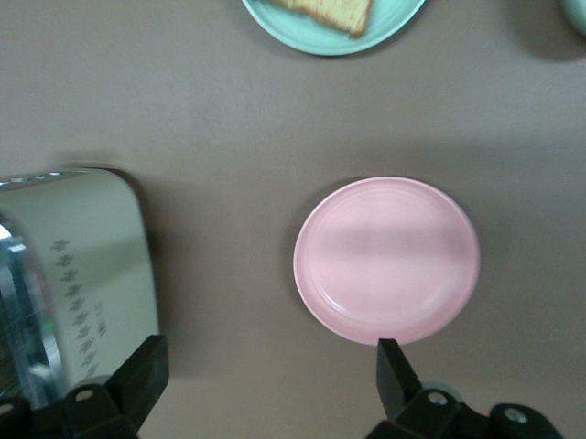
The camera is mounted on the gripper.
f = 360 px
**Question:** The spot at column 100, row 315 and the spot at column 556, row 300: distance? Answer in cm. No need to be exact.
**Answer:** 49

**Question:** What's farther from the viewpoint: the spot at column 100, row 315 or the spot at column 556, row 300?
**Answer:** spot at column 556, row 300

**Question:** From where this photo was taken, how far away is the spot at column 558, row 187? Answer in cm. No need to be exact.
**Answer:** 37

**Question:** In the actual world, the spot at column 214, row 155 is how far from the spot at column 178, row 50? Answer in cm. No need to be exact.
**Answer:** 11

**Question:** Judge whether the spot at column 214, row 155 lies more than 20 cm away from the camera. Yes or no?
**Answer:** yes

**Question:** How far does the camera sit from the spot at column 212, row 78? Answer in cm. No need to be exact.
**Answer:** 37

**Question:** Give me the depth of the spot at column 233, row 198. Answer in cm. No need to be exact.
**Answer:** 41

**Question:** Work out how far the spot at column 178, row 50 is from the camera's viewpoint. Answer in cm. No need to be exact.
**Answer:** 37

